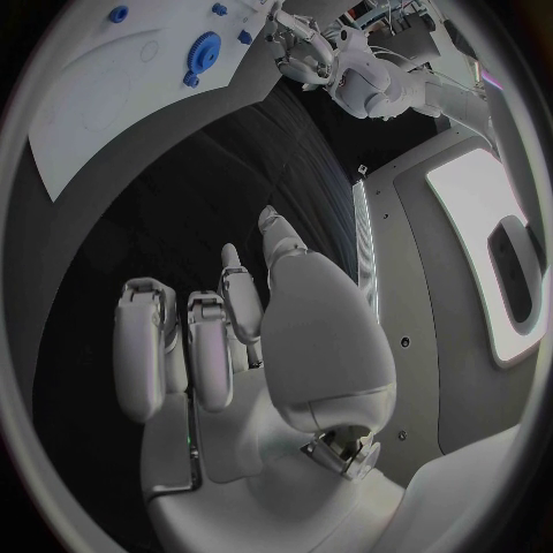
How far does the point at x=218, y=163 sit from the point at x=380, y=244?
Options: 1.80 metres | 2.76 metres
1.80 metres
How far away does the point at x=380, y=244 sit from the point where this was shot?
Options: 1.56 metres | 0.56 metres | 0.94 metres
1.56 metres
Is the point at x=336, y=121 at a shallower depth than the point at x=218, y=163?
Options: No | Yes
No
How far back from the lens is the point at x=403, y=245?
Options: 2.10 metres | 1.30 metres
1.30 metres
From the camera, how far is the point at x=332, y=143?
Options: 2.15 metres | 0.46 metres | 0.21 metres | 0.99 metres
2.15 metres
what depth is the point at x=232, y=240 at
Options: 0.58 metres | 1.17 metres | 2.37 metres | 4.80 metres
0.58 metres
Calculate the distance from the point at x=403, y=245 to the point at x=332, y=143.
Options: 1.81 metres | 2.83 metres
1.81 metres
Quick one: depth of the point at x=303, y=151?
Options: 0.47 metres | 1.28 metres | 0.28 metres | 0.77 metres
1.28 metres
